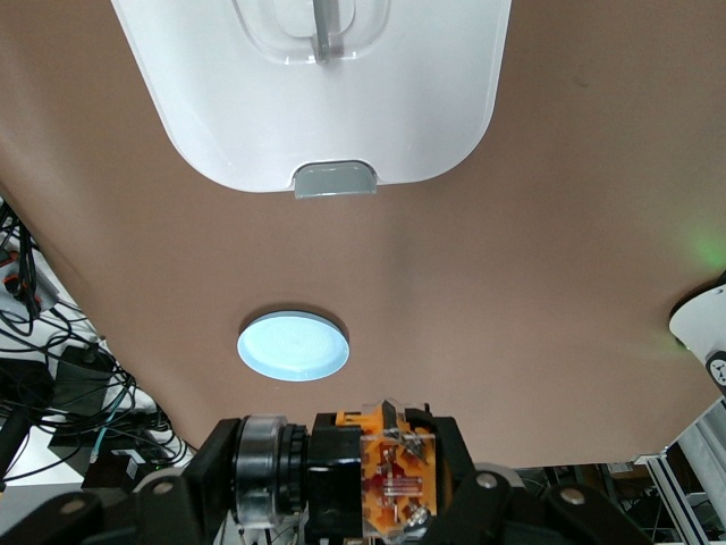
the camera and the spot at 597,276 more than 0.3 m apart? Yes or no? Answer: yes
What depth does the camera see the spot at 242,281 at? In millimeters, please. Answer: about 642 mm
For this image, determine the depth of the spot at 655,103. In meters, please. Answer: about 0.47 m
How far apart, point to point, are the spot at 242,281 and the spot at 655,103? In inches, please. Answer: about 22 in
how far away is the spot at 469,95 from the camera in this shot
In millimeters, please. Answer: about 299 mm
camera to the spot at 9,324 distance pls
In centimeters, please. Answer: about 64 cm
